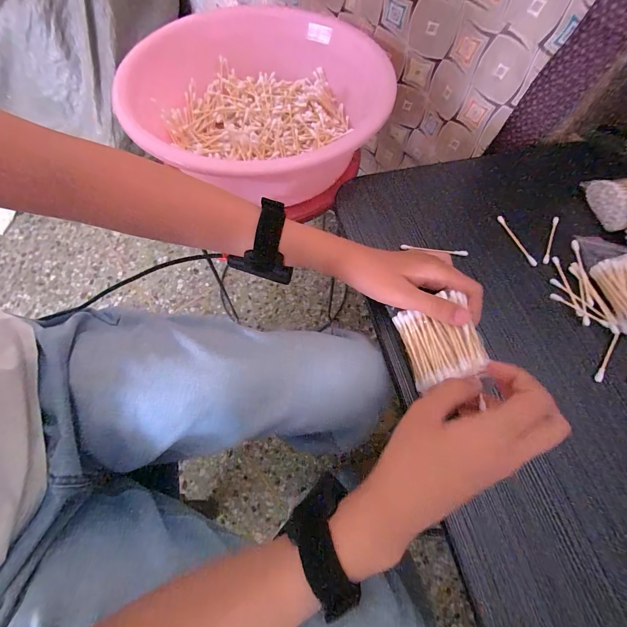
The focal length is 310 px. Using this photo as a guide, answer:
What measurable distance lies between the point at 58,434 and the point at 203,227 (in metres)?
0.240

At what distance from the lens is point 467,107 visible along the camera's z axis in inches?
16.78

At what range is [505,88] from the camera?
0.382 m

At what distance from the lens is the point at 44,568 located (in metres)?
0.251

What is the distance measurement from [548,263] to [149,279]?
0.889m

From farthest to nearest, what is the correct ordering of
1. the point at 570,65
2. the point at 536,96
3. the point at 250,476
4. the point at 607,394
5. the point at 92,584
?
the point at 250,476 > the point at 536,96 > the point at 570,65 > the point at 607,394 > the point at 92,584

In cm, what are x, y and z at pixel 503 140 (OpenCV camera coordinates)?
(26.7, -24.2, 42.9)

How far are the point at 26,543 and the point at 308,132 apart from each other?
55.4cm

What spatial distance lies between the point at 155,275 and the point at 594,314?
3.026ft

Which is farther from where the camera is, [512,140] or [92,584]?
[512,140]

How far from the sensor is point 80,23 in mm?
671

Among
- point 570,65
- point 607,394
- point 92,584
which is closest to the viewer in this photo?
point 92,584

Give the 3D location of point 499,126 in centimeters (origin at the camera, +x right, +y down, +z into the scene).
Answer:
(25.4, -25.6, 41.8)

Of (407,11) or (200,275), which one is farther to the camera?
(200,275)

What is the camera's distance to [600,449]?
0.827 ft

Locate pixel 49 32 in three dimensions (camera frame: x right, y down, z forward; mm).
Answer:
(-585, -625, 679)

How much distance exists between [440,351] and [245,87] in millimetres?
487

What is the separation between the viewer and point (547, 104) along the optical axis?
0.373 metres

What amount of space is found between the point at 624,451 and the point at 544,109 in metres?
0.388

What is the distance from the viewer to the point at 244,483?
2.147ft

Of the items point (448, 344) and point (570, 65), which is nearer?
point (448, 344)

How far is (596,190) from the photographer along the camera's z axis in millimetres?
342

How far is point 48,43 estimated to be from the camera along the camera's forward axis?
2.298 ft
